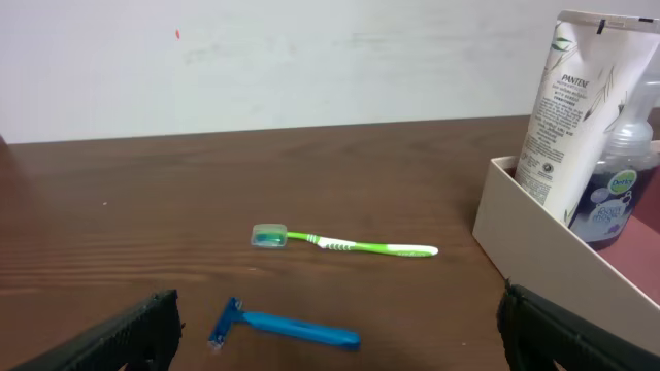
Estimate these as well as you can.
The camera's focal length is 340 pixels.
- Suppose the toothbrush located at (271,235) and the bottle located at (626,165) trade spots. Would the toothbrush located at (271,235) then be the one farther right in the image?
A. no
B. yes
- B
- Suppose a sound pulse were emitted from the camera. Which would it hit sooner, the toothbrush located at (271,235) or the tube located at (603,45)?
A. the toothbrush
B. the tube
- B
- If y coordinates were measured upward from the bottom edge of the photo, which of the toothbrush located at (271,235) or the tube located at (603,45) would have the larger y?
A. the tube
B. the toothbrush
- A
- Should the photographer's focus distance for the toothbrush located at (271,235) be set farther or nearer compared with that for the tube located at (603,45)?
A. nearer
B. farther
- B
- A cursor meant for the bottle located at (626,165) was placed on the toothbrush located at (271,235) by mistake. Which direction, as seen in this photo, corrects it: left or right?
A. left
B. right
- B
